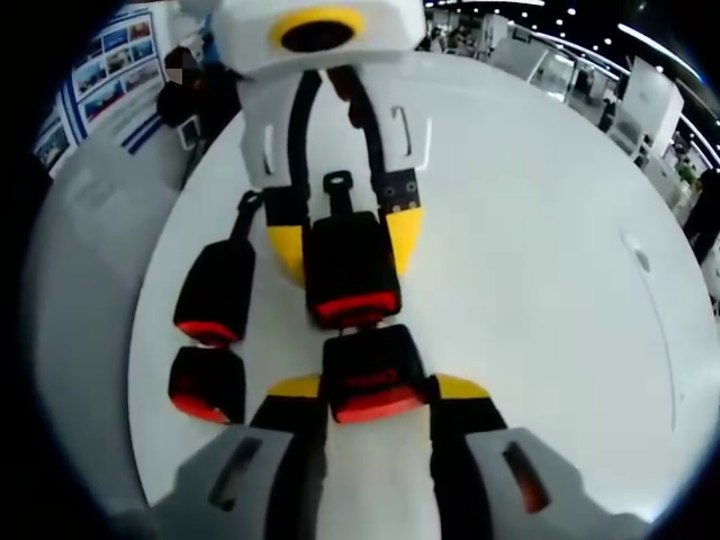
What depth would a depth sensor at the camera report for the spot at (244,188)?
~8.9 in.

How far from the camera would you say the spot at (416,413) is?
~4.6 in.

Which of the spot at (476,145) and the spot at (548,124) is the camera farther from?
The spot at (548,124).

